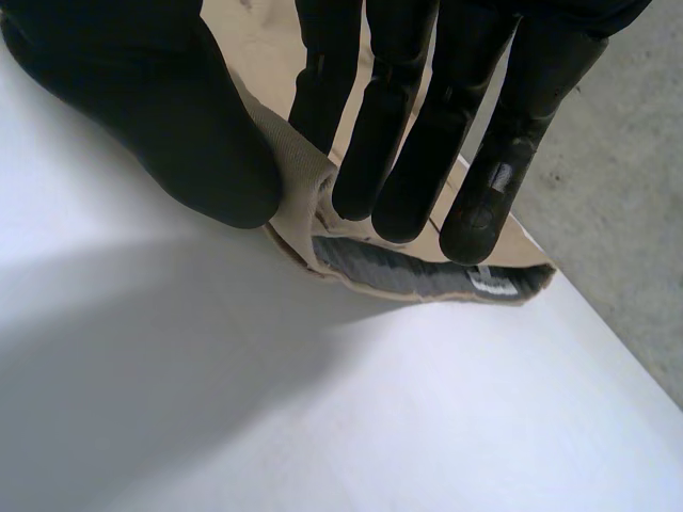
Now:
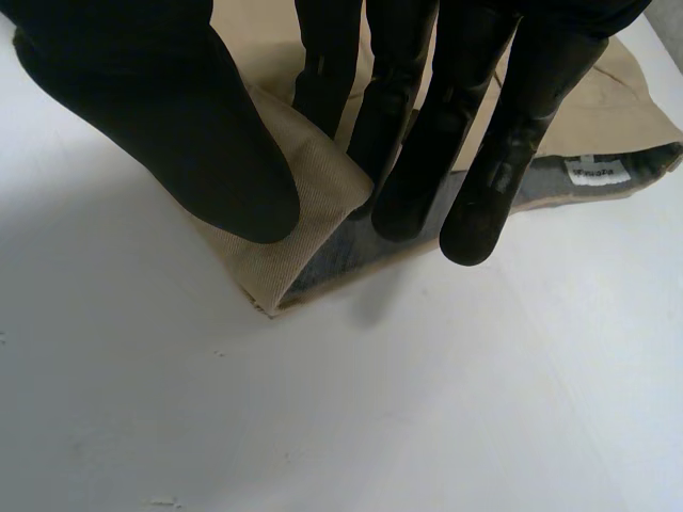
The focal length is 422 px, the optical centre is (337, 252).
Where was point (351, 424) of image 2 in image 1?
out of view
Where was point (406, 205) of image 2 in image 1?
moved
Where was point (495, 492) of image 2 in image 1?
out of view
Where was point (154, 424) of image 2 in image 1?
out of view
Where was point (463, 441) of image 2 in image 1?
out of view
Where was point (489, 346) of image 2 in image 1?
out of view
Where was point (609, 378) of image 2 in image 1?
out of view
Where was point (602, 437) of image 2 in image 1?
out of view
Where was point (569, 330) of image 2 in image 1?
out of view
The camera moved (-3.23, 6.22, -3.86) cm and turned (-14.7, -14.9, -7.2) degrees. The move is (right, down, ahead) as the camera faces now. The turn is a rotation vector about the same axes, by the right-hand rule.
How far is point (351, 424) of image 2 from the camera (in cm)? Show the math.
Match in image 1: out of view, so can't triangulate
Depth ≈ 14.2 cm
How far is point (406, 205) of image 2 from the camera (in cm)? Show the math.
Match in image 1: it moved, so can't triangulate
Depth ≈ 12.1 cm
